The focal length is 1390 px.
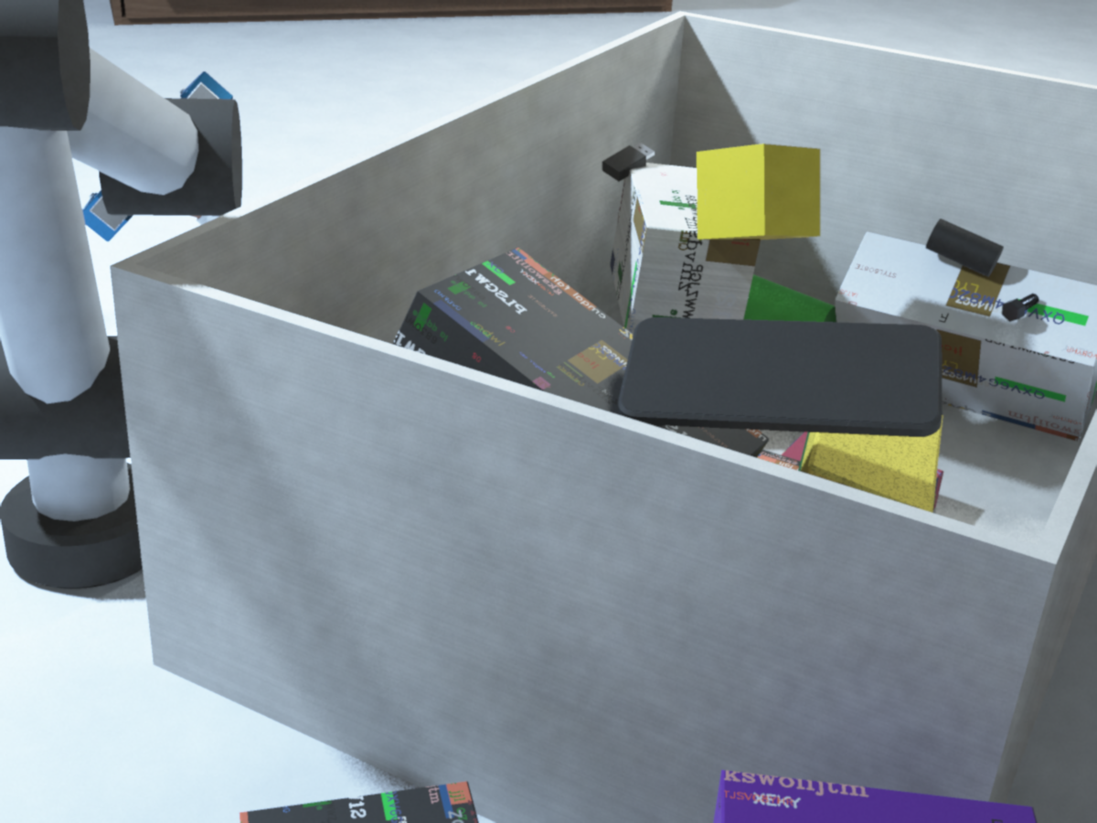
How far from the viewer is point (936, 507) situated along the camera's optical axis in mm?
871

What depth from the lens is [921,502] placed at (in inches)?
27.55

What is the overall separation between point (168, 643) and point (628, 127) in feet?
1.721

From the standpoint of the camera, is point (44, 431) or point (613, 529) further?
point (44, 431)

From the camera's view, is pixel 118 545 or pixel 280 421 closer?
pixel 280 421

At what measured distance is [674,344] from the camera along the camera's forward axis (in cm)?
67.5

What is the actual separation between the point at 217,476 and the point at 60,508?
17.3 centimetres

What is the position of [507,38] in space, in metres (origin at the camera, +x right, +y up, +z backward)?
(-0.053, 0.489, -1.821)

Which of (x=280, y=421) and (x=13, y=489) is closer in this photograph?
(x=280, y=421)

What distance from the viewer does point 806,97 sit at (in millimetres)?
1035

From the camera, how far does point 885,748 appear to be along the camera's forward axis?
50.1 cm

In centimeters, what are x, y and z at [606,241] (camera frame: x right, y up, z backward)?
(4.4, 12.8, -104.4)

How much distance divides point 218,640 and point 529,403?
24.5 centimetres

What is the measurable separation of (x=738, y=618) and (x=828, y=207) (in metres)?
0.616

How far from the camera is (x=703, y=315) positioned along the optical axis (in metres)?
0.866

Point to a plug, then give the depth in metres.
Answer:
(626,161), 0.929 metres

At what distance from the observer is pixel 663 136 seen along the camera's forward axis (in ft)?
3.558

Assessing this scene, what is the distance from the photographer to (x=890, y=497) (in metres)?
0.697
